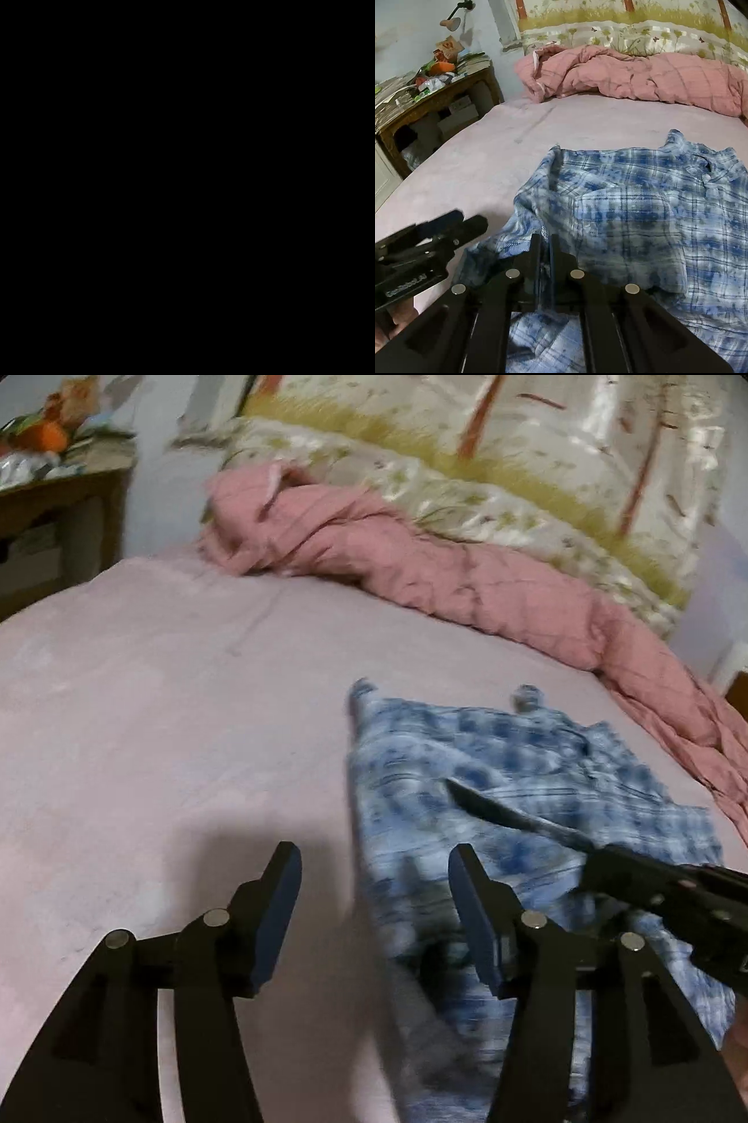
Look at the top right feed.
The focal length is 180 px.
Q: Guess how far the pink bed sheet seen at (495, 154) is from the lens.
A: 396mm
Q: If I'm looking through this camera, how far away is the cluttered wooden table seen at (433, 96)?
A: 728mm
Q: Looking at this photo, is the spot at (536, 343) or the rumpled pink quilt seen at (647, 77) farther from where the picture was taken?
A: the rumpled pink quilt seen at (647, 77)
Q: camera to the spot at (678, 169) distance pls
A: 252mm
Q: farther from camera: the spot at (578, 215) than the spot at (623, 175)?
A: no
